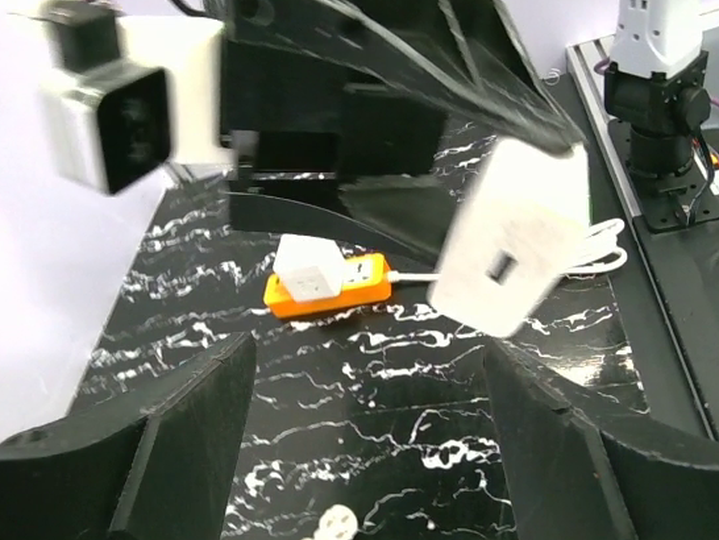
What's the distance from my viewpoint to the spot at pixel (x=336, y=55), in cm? Roughly 17.3 centimeters from the viewpoint.
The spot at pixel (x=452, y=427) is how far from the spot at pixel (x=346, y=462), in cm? It's about 11.0 centimeters.
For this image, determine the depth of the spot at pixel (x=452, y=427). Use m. Somewhere near 0.483 meters.
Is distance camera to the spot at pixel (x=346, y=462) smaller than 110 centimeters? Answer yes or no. yes
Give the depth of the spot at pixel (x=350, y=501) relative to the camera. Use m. About 0.475 meters.
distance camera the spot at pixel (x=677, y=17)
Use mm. About 434 millimeters from the camera.
